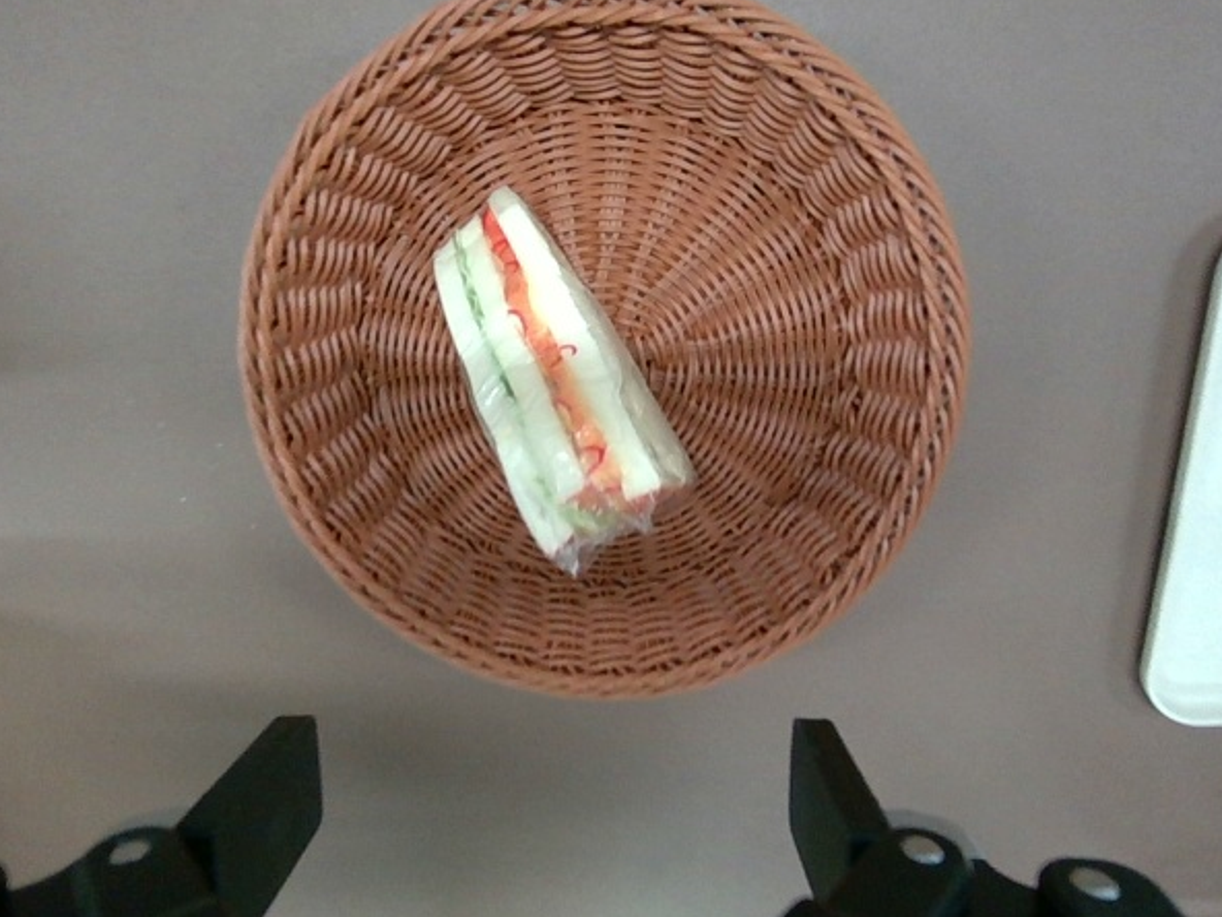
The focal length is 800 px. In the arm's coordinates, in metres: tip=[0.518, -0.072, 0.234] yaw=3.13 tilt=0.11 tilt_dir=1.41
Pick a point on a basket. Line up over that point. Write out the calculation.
Basket: at (760, 360)
Where the gripper would land: (586, 545)
Error right in the image ≈ 0.073 m
Error up in the image ≈ 0.045 m
Image right, in the arm's axes = (cos(yaw), sin(yaw)) = (cos(3.13), sin(3.13)) = (-1.000, 0.012)
Image up, in the arm's axes = (-sin(yaw), cos(yaw)) = (-0.012, -1.000)
Move = error right × image right + error up × image up = 0.073 × (-1.000, 0.012) + 0.045 × (-0.012, -1.000) = (-0.074, -0.044) m
Goal = tip + move = (0.518, -0.072) + (-0.074, -0.044) = (0.444, -0.116) m
Distance to move = √((-0.074)² + (-0.044)²) = 0.086 m
Lined up to begin with (within 0.02 m)? 0.086 ≥ 0.02, so no
